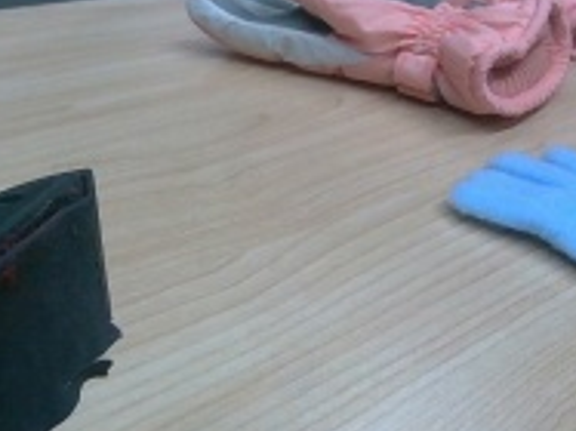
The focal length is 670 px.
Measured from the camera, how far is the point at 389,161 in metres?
0.283

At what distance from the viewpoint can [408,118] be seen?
32.0 centimetres

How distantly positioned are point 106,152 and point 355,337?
0.496ft

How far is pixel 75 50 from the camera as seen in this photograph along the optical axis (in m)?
0.402

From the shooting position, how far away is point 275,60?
1.219 feet

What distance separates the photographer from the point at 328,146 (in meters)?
0.295

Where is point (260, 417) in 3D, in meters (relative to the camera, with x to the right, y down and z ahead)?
(-0.006, 0.050, 0.170)

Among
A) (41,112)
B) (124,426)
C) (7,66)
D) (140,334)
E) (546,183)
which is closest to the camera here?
(124,426)

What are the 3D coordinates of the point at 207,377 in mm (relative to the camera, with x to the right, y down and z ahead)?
(-20, 42, 182)

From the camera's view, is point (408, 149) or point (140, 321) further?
point (408, 149)

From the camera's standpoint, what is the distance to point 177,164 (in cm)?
28.3

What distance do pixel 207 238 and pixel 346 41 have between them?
0.155 m

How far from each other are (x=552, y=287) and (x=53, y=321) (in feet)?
0.560

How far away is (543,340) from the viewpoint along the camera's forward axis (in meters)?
0.189

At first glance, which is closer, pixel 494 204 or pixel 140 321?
pixel 140 321

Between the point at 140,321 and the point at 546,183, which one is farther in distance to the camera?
the point at 546,183

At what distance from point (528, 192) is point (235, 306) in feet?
0.389

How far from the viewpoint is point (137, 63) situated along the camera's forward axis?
386 millimetres

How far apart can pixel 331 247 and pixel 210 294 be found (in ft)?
0.146

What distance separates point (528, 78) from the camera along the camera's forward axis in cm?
31.7

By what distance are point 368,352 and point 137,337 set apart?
6.5 cm

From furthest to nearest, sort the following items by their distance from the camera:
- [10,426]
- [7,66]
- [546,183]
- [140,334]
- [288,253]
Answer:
[7,66], [546,183], [288,253], [140,334], [10,426]

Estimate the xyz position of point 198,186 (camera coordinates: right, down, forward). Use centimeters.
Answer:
(-3.4, -1.2, 26.6)
